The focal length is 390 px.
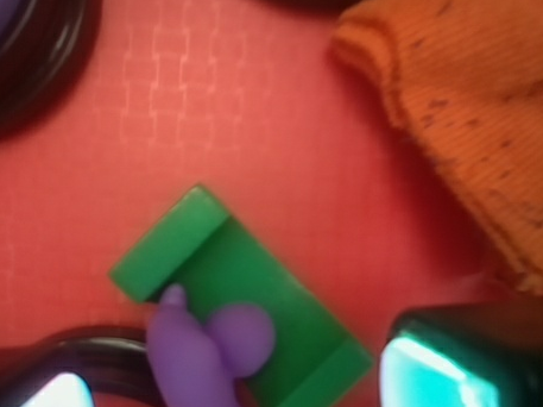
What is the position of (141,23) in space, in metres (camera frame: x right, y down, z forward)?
(-0.037, -0.052, 0.112)

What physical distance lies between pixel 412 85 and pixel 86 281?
0.103m

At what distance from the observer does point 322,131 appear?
11.8 cm

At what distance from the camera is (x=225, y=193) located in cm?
11.4

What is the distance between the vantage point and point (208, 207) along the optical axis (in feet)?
0.291

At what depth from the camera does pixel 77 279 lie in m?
0.109

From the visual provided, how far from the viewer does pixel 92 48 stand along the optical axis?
11.0 centimetres

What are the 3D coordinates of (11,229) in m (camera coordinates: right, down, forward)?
(-0.075, 0.007, 0.106)

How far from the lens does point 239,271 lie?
101 millimetres

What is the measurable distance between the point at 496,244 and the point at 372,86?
5.7 centimetres

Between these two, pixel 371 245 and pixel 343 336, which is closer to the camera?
pixel 343 336

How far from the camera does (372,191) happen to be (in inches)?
4.72

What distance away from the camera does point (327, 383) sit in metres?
0.091

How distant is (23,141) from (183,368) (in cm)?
8.0

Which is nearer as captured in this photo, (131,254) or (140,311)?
(131,254)

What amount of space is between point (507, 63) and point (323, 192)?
58 mm

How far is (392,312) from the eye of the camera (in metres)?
0.121

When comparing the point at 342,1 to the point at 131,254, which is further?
the point at 342,1

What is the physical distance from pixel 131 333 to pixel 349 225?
0.071 metres

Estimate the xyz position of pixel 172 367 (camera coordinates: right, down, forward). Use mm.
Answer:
(-20, 34, 78)
